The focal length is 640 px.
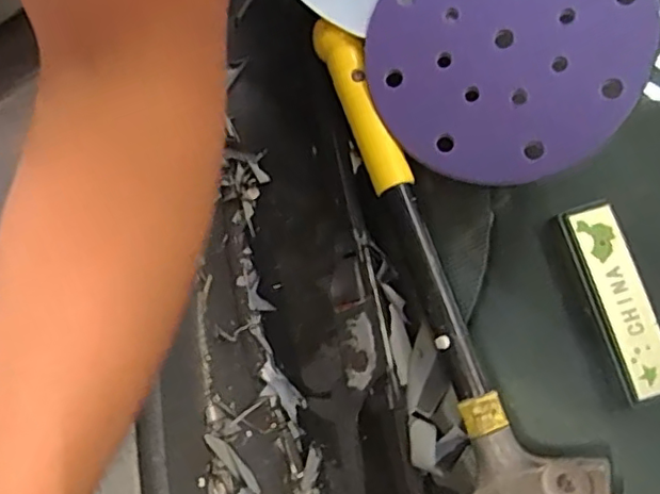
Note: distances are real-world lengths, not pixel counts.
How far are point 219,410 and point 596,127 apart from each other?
0.930 feet

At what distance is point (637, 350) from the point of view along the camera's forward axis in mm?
348

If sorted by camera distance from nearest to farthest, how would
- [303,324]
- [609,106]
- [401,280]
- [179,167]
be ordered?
[179,167] → [609,106] → [401,280] → [303,324]

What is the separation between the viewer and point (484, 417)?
320 mm

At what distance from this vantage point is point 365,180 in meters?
0.372

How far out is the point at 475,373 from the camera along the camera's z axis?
0.330m

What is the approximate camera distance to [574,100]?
0.322 meters

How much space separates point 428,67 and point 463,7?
0.116 feet

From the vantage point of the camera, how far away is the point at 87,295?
23.5cm

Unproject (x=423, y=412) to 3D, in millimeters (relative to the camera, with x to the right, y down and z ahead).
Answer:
(54, 94, 355)

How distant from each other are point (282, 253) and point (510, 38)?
18.6cm

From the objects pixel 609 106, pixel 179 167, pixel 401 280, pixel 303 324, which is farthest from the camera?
pixel 303 324

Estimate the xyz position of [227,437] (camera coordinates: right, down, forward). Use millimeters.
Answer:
(-66, 125, 412)

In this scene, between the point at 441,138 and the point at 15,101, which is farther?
the point at 15,101

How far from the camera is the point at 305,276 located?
1.335ft

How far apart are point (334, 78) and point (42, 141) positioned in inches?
7.11

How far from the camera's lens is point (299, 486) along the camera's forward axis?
0.386 m

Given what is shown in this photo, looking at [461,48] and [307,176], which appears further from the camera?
[307,176]

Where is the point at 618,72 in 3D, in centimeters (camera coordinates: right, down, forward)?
(14.1, -8.4, 31.2)

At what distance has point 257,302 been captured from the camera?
0.415 metres

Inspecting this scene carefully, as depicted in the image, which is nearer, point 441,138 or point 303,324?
point 441,138

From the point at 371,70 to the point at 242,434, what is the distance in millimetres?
239

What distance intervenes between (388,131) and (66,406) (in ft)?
0.714
